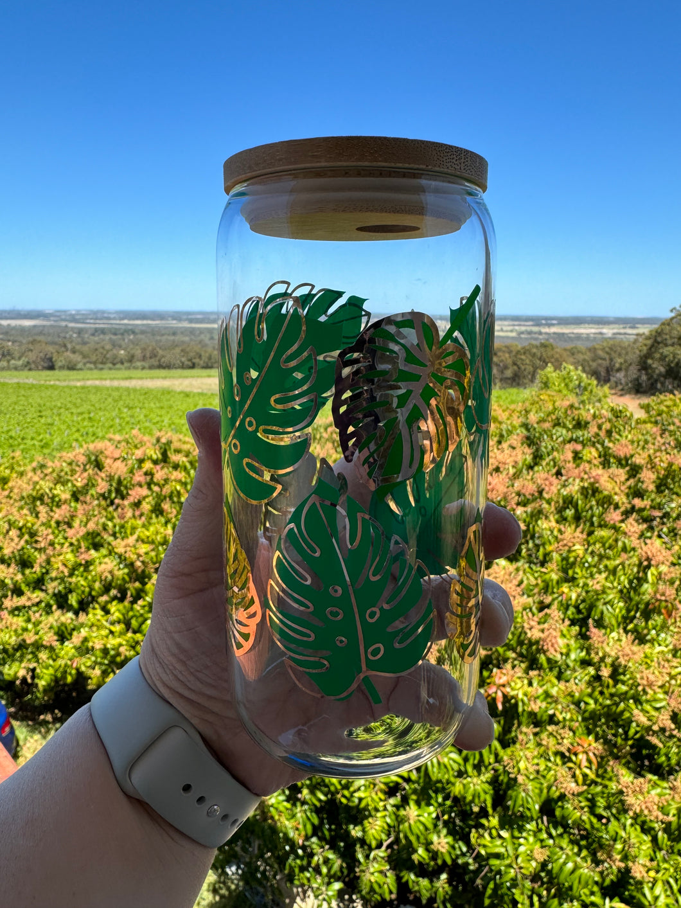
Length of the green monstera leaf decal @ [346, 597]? 0.057 metres
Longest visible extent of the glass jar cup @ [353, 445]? 0.152 metres
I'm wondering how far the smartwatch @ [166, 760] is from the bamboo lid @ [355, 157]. 0.183 metres
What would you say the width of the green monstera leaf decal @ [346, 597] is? 0.039 metres
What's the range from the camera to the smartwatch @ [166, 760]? 0.282 metres
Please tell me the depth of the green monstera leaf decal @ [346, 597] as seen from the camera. 0.221 metres
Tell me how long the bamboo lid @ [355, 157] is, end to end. 0.058 metres
